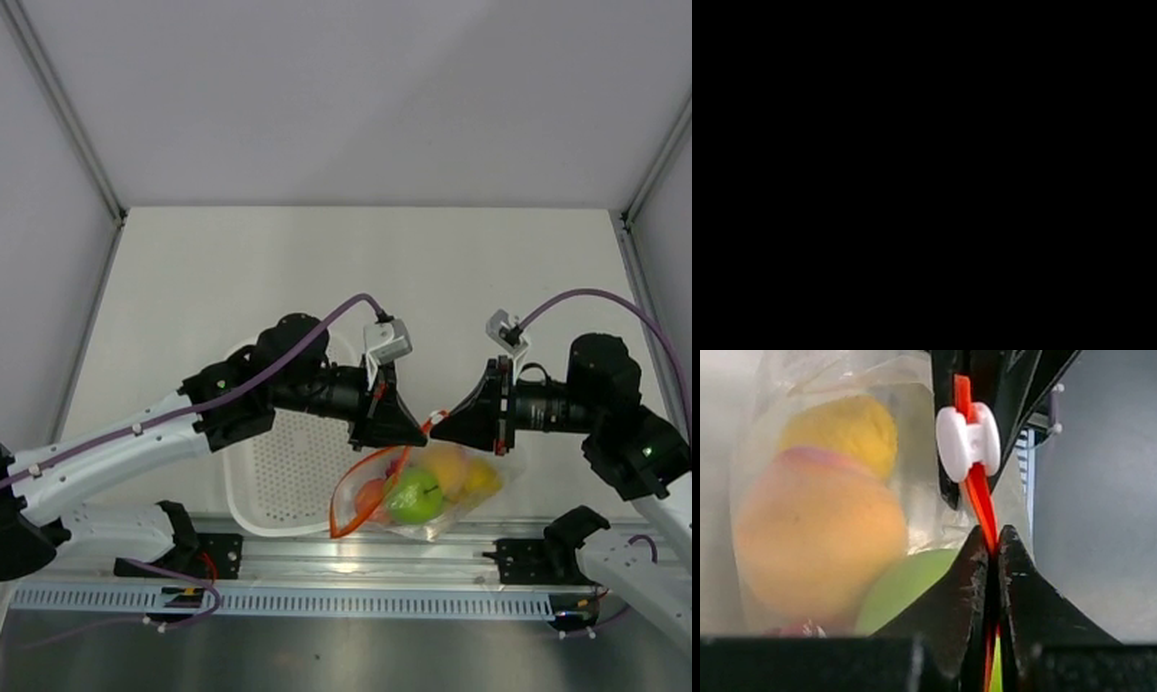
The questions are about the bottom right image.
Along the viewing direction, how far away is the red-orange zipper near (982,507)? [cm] It's about 13.4 cm away.
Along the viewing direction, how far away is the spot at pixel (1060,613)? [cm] It's about 9.0 cm away.
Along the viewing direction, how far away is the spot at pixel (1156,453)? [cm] It's about 58.4 cm away.
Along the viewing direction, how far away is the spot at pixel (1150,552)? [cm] It's about 54.0 cm away.
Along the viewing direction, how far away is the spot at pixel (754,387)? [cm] It's about 43.0 cm away.
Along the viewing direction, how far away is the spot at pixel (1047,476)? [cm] It's about 52.0 cm away.
